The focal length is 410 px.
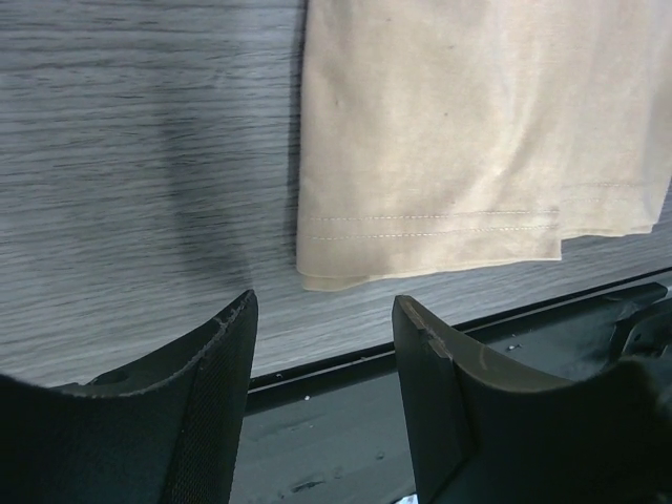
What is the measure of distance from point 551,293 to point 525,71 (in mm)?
126

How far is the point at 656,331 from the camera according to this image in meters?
0.28

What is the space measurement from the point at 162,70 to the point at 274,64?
0.03 metres

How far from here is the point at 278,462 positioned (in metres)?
0.20

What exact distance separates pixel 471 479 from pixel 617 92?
0.19 metres

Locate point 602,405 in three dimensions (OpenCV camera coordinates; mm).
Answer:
(28, 16, 42)

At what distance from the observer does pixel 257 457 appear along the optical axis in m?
0.19

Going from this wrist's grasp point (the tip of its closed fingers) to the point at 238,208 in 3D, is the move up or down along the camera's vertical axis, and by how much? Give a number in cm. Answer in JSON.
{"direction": "up", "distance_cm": 3.4}

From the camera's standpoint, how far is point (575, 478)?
0.157 ft

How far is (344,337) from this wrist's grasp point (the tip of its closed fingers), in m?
0.04

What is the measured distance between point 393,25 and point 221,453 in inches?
5.31

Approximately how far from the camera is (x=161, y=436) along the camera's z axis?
6.6 cm

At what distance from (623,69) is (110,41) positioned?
199 millimetres

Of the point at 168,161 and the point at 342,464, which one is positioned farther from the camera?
the point at 342,464

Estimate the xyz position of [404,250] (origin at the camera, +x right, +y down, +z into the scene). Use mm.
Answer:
(26, -1, 160)

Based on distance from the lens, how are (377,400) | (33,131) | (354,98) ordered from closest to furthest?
(33,131)
(354,98)
(377,400)

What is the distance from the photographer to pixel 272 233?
149 mm

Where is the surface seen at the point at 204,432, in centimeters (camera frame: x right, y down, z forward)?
(-2.9, 3.8, 8.8)

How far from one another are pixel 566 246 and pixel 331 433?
0.16 m

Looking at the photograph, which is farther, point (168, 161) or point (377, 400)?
point (377, 400)

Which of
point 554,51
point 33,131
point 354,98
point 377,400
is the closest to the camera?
point 33,131

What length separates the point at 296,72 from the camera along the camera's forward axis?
0.421 ft

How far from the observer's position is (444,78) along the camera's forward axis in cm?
14.6

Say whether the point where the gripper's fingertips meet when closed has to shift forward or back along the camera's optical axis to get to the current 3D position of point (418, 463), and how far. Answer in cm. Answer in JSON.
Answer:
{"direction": "back", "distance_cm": 3.7}

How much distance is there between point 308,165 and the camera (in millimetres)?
141

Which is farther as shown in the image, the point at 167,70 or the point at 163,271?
the point at 163,271

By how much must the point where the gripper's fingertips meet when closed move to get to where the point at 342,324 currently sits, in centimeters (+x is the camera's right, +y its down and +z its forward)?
(0.6, 1.3, 3.1)
